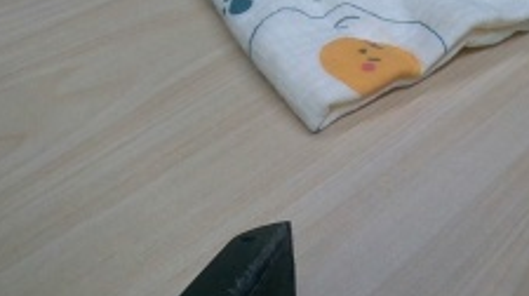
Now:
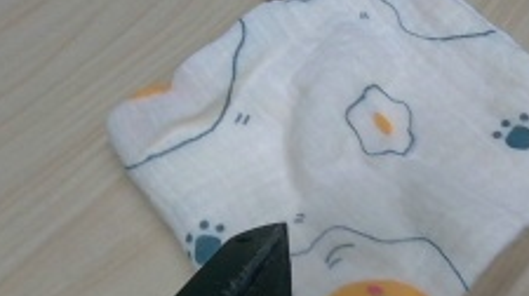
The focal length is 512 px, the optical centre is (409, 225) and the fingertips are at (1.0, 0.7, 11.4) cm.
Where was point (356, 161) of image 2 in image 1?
out of view
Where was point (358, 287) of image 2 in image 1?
[358, 40]
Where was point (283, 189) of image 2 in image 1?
out of view
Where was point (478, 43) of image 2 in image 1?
out of view
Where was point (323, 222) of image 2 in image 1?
out of view
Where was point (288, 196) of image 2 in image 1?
out of view
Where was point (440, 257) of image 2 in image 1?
[428, 31]
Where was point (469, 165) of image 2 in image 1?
out of view
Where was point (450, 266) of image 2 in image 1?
[435, 35]
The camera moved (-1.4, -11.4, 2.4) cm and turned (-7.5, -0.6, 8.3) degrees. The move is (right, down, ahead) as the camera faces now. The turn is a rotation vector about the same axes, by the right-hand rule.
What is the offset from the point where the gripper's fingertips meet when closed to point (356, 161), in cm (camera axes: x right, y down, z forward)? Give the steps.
Same point in image 1: out of view, so can't triangulate
Depth by eye ≈ 18.7 cm
Right of the camera = (x - centre x) · depth / focal length = (356 - 409) · 18.7 / 512 = -1.9 cm
Down from the camera = (y - centre y) · depth / focal length = (161 - 225) · 18.7 / 512 = -2.3 cm
Offset = (right, down, depth) - fingertips = (-1.9, -2.3, 18.7) - (1.0, 0.7, 11.4) = (-2.9, -3.0, 7.3) cm
Would the fingertips close on that exact spot? no
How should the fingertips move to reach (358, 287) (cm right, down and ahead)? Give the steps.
Same point in image 1: (358, 40)
Lens distortion: small
Without the rotation = (358, 40) rotated by (7.5, 0.6, -8.3) degrees = (328, -30)
Disparity in y = -30 - 287 = -317 px
Pixels from centre = -30 - 225 = -255 px
Depth = (focal length · move down - pixels from centre · move ahead) / disparity = (512 · (-11.4) - (-255) · 2.4) / (-317) = (-5836.8 - (-612)) / (-317) = -5224.8 / (-317) = 16.5 cm
Right of the camera = (x - centre x) · depth / focal length = (358 - 409) · 16.5 / 512 = -1.6 cm
Down from the camera = (y - centre y) · depth / focal length = (287 - 225) · 16.5 / 512 = 2.0 cm
Offset = (right, down, depth) - fingertips = (-1.6, 2.0, 16.5) - (1.0, 0.7, 11.4) = (-2.6, 1.3, 5.1) cm
Would the fingertips close on that exact spot? no
